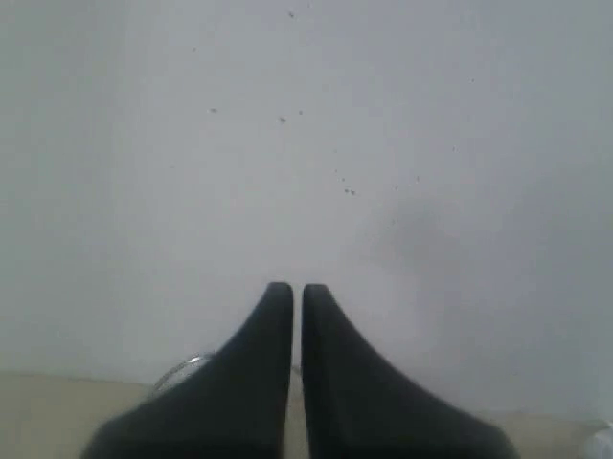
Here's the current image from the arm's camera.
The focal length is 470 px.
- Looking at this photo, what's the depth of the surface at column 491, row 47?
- 57.9cm
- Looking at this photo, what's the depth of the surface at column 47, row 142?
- 59.8cm
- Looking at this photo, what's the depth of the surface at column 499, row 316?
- 66.7cm
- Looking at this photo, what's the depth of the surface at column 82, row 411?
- 62.9cm
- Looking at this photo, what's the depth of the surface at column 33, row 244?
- 63.3cm
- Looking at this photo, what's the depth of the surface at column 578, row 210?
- 62.8cm
